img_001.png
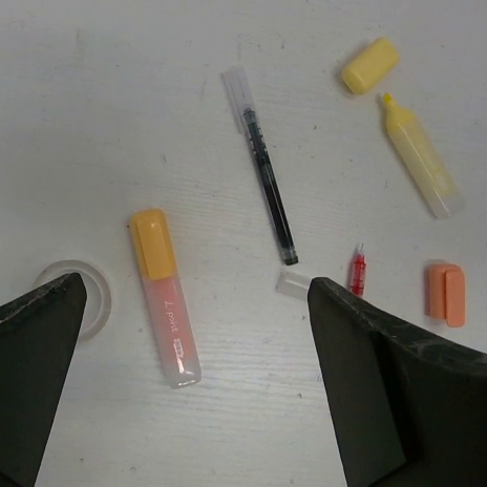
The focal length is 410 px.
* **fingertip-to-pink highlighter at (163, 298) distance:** 12.2 centimetres
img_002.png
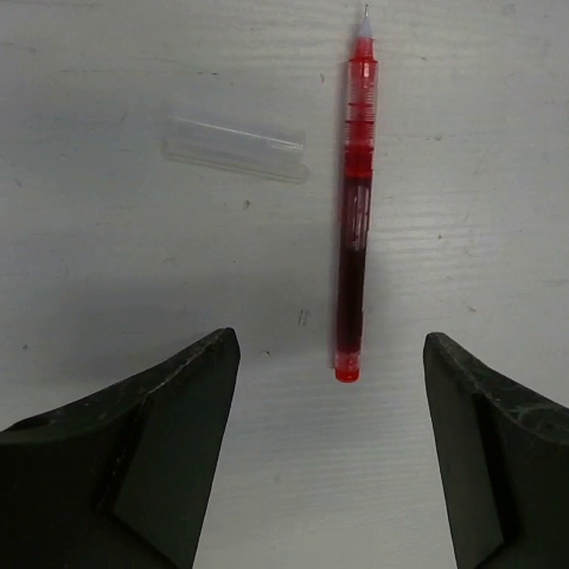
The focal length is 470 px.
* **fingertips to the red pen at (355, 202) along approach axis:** 3.7 centimetres
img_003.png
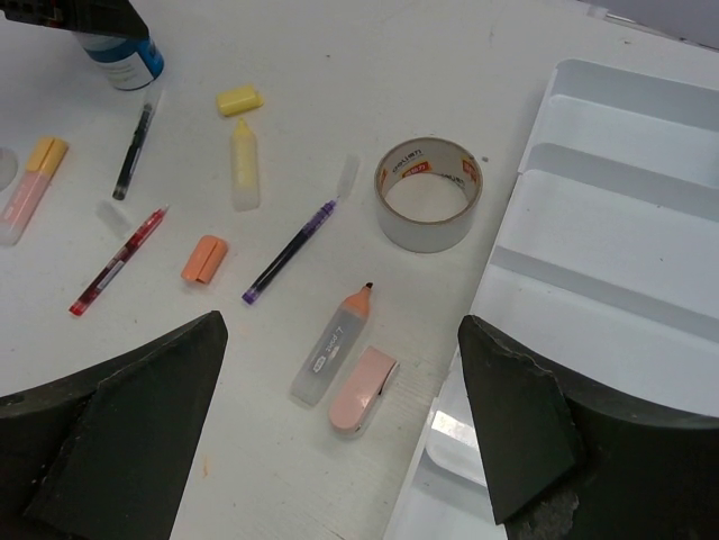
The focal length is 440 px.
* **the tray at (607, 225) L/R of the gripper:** right
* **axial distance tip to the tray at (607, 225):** 17.9 centimetres
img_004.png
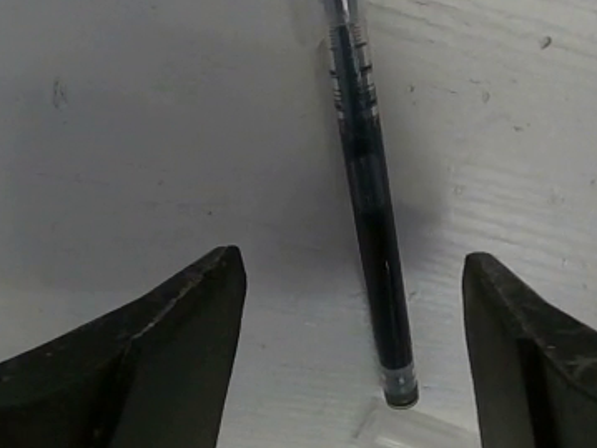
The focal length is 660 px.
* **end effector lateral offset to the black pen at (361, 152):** right by 0.2 centimetres
